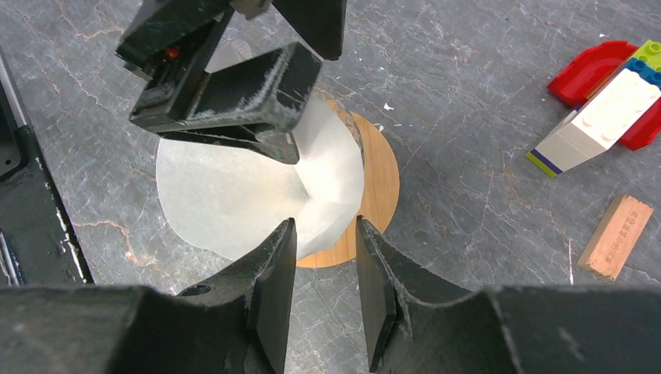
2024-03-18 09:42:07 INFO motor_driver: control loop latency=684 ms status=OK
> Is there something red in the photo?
Yes, there is a red object near the upper right.
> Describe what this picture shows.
Black gripper fingers are seen over a grey, cracked-looking surface with a thin white object on a round wooden piece, another black gripper-like device above it, and colourful toy bricks, a red object and a small wooden block on the right.
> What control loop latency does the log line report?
The log line reports a control loop latency of 684 ms.
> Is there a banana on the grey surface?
No, there is no banana on the surface.
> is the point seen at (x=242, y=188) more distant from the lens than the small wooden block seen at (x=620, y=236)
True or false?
False.
